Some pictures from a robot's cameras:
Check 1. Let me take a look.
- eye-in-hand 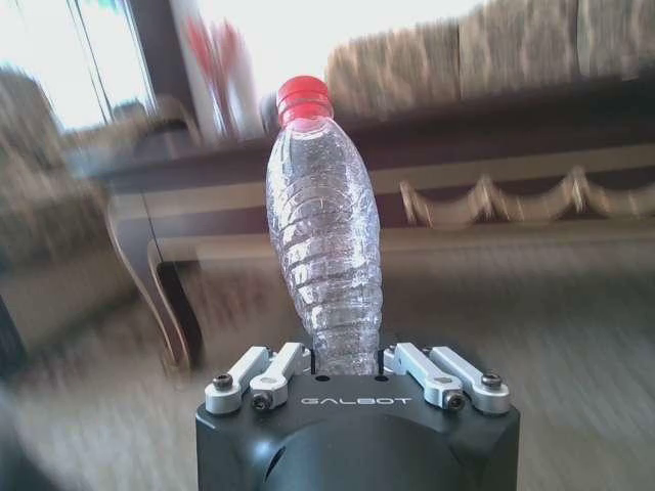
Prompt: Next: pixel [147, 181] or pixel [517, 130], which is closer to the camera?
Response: Pixel [517, 130]

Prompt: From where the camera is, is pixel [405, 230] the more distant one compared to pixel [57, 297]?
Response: Nope

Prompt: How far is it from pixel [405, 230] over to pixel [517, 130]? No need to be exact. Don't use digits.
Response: Twenty centimetres

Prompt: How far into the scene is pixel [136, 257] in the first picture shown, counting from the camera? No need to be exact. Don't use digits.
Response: Eighty centimetres

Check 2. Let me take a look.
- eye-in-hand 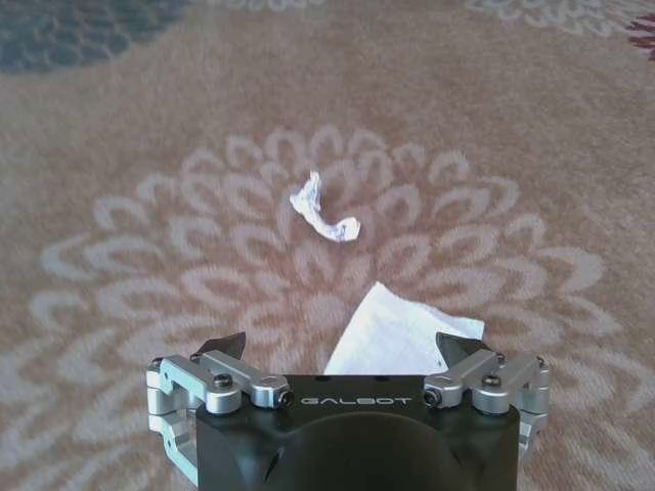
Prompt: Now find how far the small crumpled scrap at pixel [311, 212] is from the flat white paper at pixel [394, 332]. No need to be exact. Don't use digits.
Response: Twelve centimetres

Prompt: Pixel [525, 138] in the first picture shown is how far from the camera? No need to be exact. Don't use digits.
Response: Fifty-two centimetres

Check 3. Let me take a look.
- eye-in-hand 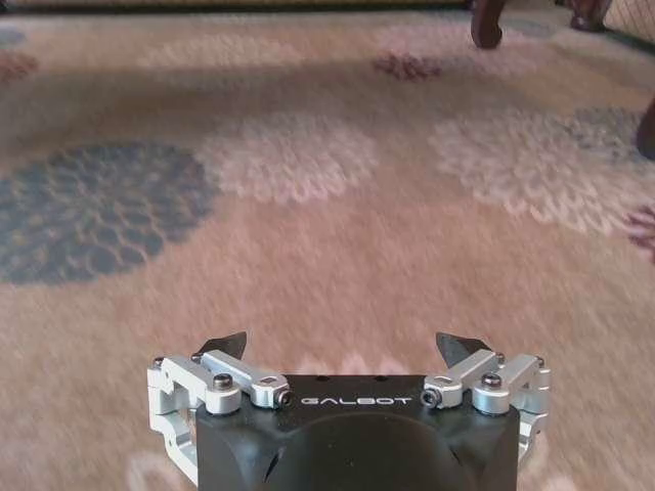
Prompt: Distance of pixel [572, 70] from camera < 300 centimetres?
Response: Yep

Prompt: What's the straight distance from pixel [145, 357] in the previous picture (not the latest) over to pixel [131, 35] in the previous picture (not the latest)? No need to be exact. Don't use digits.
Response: Forty-eight centimetres

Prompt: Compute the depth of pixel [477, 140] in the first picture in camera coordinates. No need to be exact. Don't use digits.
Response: Fifty-three centimetres

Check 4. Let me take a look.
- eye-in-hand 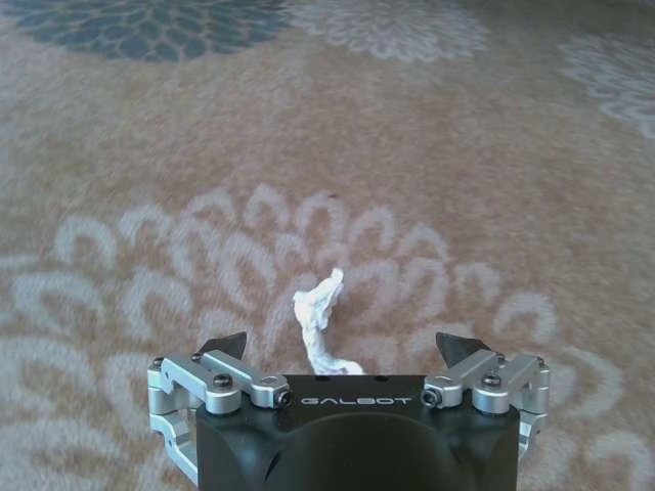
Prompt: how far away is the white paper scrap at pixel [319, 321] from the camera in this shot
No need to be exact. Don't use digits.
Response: Twenty-four centimetres

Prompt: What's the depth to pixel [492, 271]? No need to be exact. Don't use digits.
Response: Thirty-one centimetres

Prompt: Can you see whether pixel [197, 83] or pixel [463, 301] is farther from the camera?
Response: Pixel [197, 83]

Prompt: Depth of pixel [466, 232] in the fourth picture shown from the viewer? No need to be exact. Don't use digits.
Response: Thirty-three centimetres

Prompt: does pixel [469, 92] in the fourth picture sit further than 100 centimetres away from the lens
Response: Nope

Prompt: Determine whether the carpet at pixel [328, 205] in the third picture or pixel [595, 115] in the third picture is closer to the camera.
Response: The carpet at pixel [328, 205] in the third picture

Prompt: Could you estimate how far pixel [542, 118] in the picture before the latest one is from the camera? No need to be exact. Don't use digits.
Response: Ninety centimetres

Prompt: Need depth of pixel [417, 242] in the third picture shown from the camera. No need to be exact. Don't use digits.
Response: Sixty centimetres

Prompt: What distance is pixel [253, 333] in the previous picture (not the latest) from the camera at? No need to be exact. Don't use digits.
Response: Forty-seven centimetres

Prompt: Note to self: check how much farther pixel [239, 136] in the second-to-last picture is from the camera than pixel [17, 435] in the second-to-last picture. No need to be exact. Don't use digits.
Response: Forty-three centimetres

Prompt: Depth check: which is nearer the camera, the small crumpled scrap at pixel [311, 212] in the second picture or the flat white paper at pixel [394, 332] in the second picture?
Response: The flat white paper

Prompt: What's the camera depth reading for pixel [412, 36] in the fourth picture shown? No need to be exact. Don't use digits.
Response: Sixty centimetres

